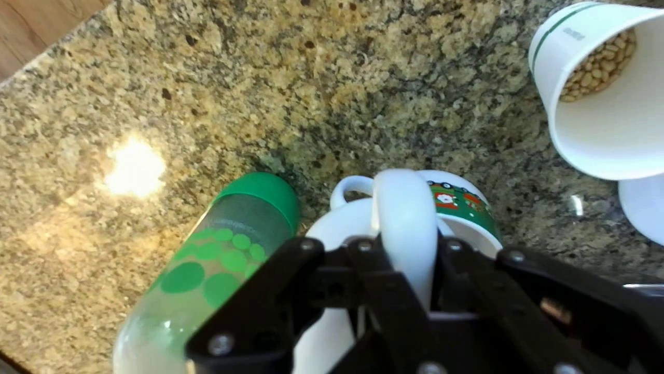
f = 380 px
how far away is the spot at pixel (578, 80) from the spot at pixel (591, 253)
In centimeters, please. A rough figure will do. ~19 cm
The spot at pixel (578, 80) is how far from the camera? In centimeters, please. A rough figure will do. ~27 cm
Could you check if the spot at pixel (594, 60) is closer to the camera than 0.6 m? yep
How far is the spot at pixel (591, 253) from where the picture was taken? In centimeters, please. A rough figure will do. ~37 cm
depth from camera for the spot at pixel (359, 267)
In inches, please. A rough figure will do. ~4 in
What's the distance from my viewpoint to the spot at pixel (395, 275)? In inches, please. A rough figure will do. ~4 in
